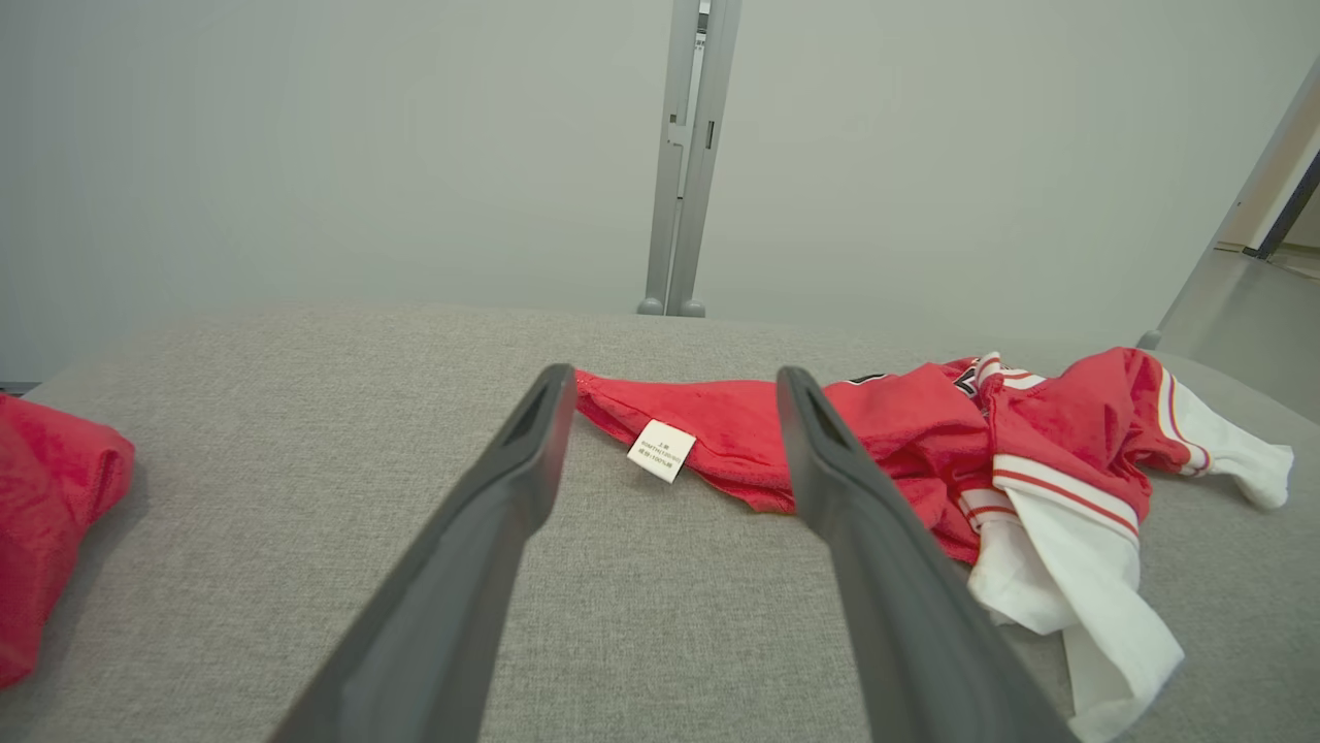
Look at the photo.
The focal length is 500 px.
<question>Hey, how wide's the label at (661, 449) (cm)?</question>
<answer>2.5 centimeters</answer>
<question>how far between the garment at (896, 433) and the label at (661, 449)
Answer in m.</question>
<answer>0.113 meters</answer>
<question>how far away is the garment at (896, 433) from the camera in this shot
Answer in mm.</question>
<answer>239 millimeters</answer>
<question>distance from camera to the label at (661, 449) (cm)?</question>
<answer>25.0 centimeters</answer>
